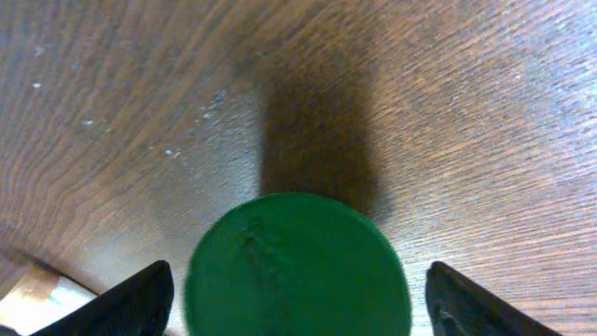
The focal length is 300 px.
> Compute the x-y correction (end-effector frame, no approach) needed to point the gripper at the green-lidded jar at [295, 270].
Right by 0.0 cm; up by 0.4 cm.
